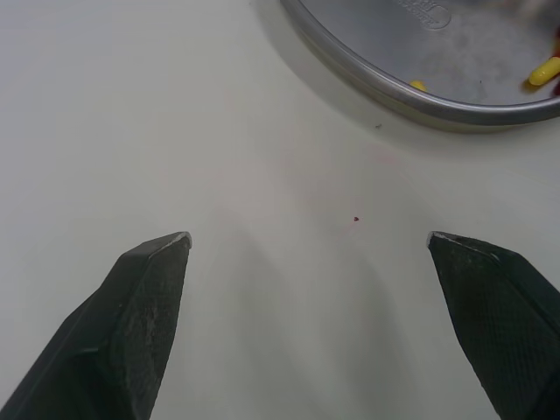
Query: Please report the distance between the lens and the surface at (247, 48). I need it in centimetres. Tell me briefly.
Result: It's about 18.2 centimetres away.
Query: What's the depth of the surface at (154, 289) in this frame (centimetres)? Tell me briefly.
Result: Somewhere near 7.3 centimetres.
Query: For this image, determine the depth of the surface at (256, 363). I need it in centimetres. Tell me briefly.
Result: Around 13.2 centimetres.
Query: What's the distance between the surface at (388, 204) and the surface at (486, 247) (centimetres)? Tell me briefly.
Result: About 6.7 centimetres, straight-line.
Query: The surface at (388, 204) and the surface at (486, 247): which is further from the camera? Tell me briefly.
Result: The surface at (388, 204) is farther.
